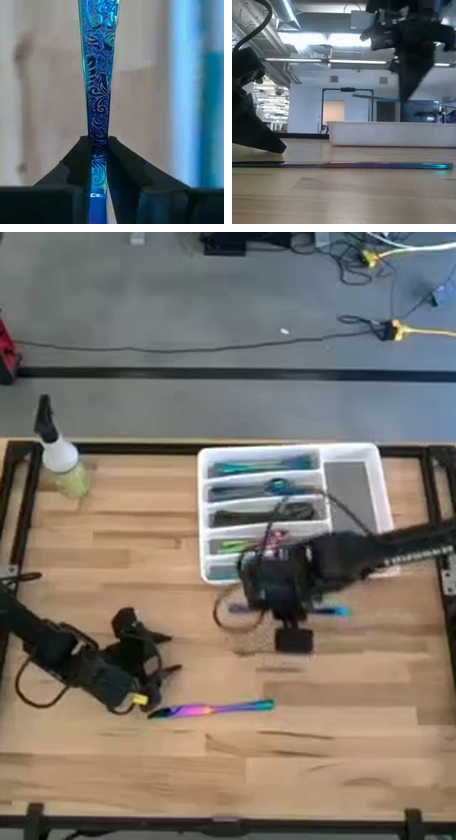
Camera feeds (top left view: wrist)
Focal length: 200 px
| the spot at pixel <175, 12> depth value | 19.2 centimetres. |
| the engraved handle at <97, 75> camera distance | 9.0 centimetres. |
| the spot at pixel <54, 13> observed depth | 17.5 centimetres. |
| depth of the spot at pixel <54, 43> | 17.8 centimetres. |
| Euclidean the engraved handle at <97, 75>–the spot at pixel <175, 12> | 14.0 centimetres. |
